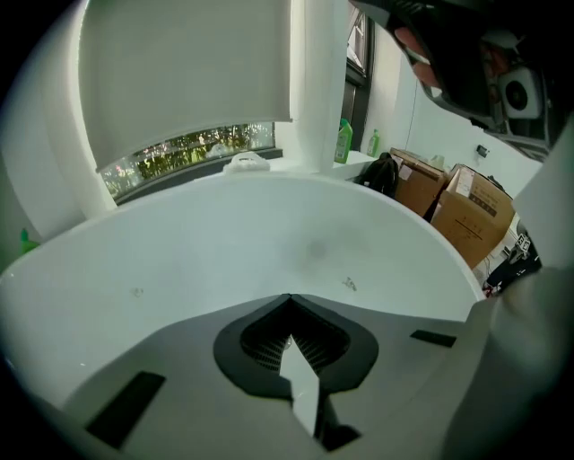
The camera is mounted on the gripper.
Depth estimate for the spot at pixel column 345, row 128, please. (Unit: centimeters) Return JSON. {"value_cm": 54.2}
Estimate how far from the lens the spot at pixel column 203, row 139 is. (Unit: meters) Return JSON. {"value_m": 0.490}
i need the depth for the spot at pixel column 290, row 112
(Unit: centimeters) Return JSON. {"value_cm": 49.1}
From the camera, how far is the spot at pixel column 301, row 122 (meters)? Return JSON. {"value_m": 0.486}
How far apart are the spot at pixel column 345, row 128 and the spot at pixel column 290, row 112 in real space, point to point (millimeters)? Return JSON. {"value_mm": 280}
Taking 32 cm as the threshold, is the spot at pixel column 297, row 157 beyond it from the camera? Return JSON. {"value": true}
